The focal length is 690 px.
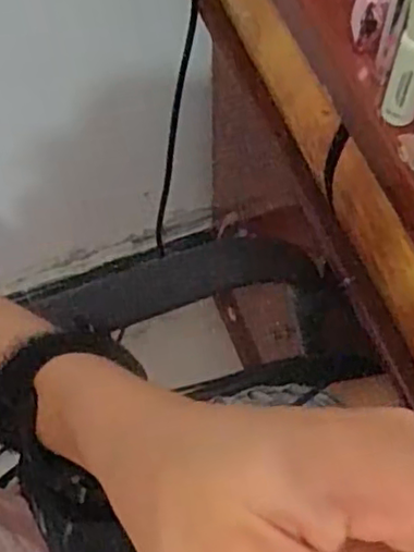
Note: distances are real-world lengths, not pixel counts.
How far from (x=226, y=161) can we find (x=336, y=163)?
32.7 cm

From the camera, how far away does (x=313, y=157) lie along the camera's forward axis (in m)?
0.487

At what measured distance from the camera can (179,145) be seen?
749 millimetres

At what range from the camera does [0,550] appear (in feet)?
0.915

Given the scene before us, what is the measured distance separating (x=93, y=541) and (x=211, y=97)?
0.532 m

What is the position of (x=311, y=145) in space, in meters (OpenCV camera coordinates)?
(0.072, -0.089, 0.487)

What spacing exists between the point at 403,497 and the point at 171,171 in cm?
66.2

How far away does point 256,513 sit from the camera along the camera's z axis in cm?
14.5

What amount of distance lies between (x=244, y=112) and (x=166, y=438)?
0.579 meters

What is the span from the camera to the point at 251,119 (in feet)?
2.366

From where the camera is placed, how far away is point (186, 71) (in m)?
0.696

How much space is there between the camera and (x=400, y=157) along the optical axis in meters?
0.339

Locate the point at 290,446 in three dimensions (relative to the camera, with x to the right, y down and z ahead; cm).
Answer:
(1.8, 3.7, 14.8)

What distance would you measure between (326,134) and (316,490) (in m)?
0.350

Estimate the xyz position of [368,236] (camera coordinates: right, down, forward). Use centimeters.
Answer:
(10.6, -2.5, 45.2)

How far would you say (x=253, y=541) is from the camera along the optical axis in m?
0.144

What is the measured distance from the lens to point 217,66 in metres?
0.686
